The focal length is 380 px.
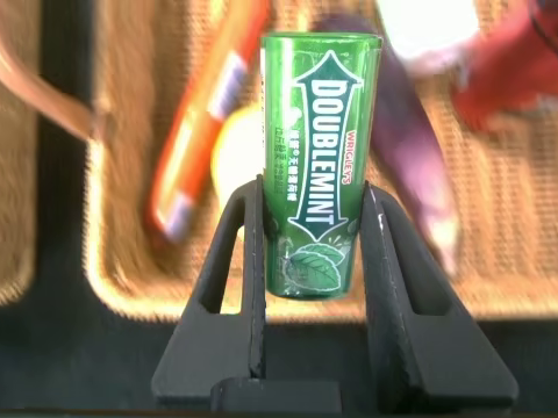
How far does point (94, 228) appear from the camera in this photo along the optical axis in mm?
188

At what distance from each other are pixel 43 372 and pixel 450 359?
0.266 m

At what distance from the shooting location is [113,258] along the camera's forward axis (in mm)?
195

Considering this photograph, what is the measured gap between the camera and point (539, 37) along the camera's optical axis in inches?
6.38

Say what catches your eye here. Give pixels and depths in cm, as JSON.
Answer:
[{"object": "green chewing-gum pack", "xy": [320, 163], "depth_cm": 10.2}]

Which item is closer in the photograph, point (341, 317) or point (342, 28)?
point (341, 317)

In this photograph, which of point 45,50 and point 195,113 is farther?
point 45,50

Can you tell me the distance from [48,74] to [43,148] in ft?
0.166

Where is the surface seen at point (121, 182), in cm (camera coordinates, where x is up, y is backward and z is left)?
(1.4, -20.4, 8.5)

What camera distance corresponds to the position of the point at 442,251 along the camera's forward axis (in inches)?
8.41

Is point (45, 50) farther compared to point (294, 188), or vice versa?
point (45, 50)

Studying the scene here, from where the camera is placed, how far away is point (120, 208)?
20.2 centimetres

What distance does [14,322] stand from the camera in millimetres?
247

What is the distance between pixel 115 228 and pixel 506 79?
21.7 cm

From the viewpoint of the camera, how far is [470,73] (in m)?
0.220

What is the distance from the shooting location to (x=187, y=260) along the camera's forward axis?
248mm

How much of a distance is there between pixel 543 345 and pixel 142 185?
27.5cm

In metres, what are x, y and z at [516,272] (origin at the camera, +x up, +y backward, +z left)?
(-0.041, -0.243, -0.156)
